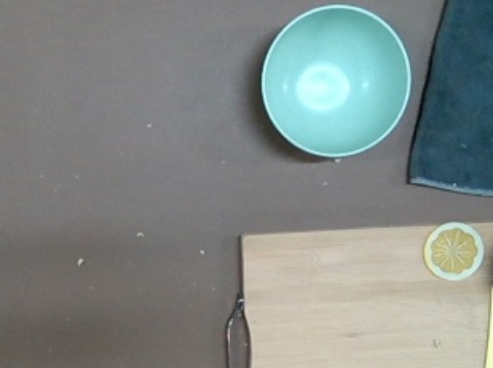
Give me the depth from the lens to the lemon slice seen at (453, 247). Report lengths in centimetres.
60.1 cm

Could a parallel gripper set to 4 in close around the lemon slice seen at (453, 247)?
yes

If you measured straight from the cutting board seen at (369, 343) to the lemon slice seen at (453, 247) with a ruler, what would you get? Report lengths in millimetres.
125 mm

